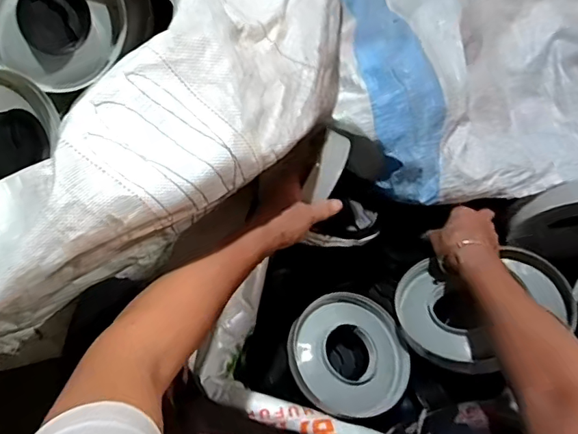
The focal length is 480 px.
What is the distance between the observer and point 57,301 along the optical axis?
0.474m

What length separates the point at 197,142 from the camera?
0.389 metres

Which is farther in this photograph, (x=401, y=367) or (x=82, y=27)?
(x=401, y=367)

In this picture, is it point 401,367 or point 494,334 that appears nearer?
point 494,334

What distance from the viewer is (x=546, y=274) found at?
73.5cm

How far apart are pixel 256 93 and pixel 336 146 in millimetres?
195

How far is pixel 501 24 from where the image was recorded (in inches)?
31.62

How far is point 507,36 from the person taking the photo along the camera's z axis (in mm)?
806

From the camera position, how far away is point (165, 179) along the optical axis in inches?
14.36

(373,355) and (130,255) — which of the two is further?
(373,355)

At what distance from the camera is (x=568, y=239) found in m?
0.754

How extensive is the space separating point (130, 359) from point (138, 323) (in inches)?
1.35

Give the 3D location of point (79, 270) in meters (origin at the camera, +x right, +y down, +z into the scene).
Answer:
(-0.195, 0.050, 0.422)

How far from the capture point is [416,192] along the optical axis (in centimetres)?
67.8

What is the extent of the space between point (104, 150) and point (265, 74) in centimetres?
18.9

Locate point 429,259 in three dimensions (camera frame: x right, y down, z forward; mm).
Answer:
(193, 59, 738)

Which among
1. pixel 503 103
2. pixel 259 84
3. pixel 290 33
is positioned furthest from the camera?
pixel 503 103

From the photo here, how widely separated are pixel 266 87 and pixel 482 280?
330 millimetres

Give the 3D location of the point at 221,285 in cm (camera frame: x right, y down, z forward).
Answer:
(-6.6, 6.4, 45.6)

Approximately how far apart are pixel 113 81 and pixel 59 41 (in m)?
0.191

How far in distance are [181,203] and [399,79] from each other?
1.257 ft

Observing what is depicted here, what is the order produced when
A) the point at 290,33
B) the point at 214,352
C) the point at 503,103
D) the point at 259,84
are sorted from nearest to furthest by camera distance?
the point at 259,84 < the point at 290,33 < the point at 214,352 < the point at 503,103

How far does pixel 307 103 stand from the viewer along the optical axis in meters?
0.498
